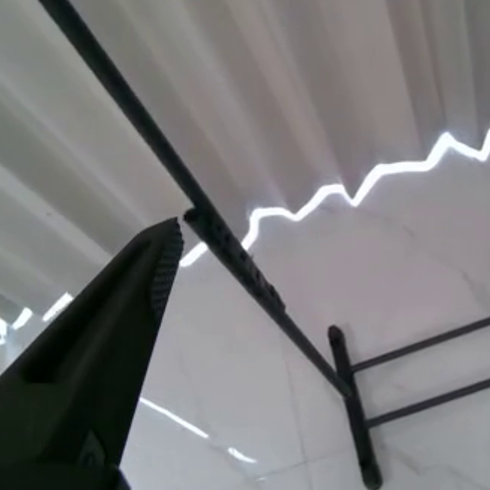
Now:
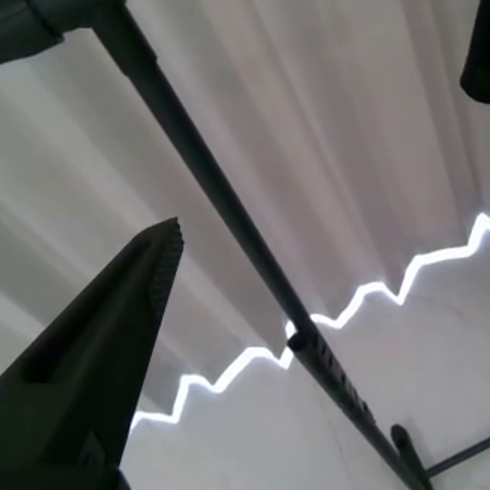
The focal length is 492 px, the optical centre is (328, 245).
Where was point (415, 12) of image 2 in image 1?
out of view
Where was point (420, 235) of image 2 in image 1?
[381, 145]
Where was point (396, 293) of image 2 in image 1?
[352, 198]
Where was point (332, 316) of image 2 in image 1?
[292, 210]
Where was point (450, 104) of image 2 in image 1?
[414, 14]
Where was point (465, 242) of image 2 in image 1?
[424, 157]
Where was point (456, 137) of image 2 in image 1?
[420, 49]
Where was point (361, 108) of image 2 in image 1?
[322, 10]
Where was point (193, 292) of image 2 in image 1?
[157, 176]
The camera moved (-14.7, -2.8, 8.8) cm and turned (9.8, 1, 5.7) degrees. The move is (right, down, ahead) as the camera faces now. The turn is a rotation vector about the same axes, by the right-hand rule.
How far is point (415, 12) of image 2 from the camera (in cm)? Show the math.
Match in image 1: out of view, so can't triangulate
Estimated depth ≈ 95.6 cm
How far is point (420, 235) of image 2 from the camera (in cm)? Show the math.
Match in image 1: (381, 145)
Lens distortion: small
Corrected for the turn = (381, 145) rotated by (-9.8, -1, -5.7) degrees = (365, 226)
Parallax in x = 365 - 420 = -55 px
Pixels from centre = 365 - 328 = 37 px
Depth = (focal length * move right - pixels from centre * move ahead) / parallax = (492 * (-14.7) - 37 * 8.8) / (-55) = (-7232.4 - 325.6) / (-55) = -7558 / (-55) = 137.4 cm
